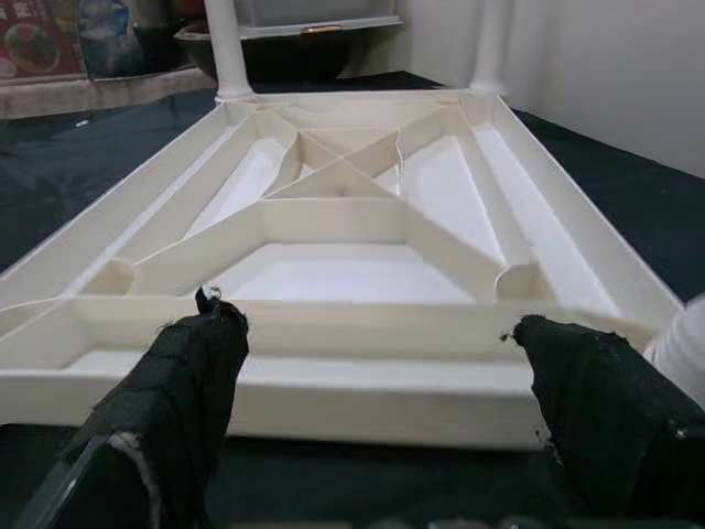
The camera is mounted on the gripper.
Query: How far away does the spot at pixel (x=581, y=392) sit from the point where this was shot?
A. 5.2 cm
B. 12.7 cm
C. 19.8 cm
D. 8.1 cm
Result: D
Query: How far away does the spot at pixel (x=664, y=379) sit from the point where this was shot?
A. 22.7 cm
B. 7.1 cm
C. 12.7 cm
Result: B
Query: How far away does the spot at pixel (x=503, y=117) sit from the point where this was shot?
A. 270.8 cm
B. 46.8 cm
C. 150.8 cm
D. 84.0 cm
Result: B
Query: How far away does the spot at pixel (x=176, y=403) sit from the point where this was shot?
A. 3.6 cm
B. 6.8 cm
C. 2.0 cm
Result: B
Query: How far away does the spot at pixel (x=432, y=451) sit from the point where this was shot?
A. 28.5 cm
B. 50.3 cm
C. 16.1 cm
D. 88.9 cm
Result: C
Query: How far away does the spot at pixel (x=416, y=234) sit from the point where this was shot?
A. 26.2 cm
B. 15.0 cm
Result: A
